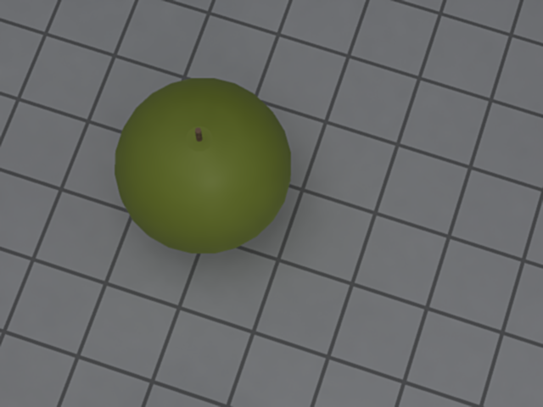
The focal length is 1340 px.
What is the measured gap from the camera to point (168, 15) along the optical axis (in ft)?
2.099

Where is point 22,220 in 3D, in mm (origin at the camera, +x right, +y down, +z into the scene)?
(-113, 8, 610)

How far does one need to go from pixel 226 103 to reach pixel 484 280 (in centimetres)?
14.5

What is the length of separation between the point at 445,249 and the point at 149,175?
5.68 inches

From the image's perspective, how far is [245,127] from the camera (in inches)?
21.76

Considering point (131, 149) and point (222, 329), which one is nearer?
point (131, 149)

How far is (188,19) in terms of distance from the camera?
2.097 ft

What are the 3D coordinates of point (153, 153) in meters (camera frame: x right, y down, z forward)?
(-0.048, -0.020, 0.549)

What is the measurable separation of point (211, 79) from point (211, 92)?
0.051 ft

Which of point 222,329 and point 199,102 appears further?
point 222,329

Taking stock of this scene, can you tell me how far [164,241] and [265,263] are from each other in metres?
0.058

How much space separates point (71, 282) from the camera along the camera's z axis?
0.602 meters

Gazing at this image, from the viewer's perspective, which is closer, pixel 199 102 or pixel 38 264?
pixel 199 102

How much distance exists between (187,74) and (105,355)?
0.453 feet

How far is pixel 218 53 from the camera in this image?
0.634m

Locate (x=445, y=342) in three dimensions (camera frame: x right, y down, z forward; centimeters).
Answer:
(7.7, 6.2, 59.4)

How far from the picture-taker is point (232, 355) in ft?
1.942

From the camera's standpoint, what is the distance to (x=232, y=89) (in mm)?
565

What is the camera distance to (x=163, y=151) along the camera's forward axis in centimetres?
54.7

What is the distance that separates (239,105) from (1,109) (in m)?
0.132

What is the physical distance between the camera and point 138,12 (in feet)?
2.100
